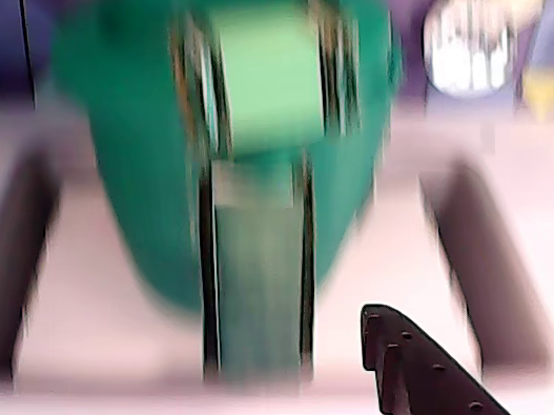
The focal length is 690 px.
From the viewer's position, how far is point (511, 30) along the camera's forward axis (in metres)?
0.414

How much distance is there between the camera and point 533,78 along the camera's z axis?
1.422 ft

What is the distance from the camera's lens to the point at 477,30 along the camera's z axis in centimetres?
41.4

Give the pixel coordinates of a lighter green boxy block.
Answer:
(271, 74)

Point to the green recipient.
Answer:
(139, 153)

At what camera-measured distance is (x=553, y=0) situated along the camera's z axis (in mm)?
403

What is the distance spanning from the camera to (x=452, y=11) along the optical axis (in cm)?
40.8

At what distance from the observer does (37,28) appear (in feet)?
1.314

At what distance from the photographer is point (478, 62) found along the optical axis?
1.399ft

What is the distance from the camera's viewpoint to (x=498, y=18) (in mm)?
409
